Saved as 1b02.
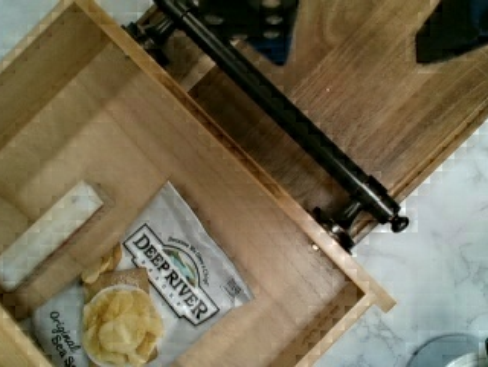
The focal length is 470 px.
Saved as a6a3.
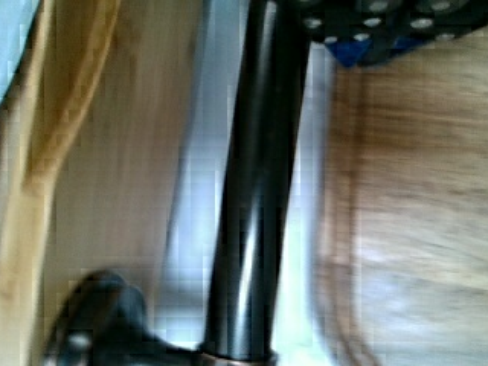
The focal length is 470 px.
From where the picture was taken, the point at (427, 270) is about 0.201 meters away.
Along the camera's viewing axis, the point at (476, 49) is 0.206 meters out.
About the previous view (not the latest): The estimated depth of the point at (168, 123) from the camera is 0.461 meters.
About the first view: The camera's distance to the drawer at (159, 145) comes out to 0.460 meters.
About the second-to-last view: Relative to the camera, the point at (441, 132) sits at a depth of 0.443 meters.
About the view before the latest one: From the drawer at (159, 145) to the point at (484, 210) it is 0.317 meters.
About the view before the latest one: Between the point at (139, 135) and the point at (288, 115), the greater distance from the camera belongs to the point at (139, 135).
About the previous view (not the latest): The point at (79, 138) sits 0.469 meters from the camera.
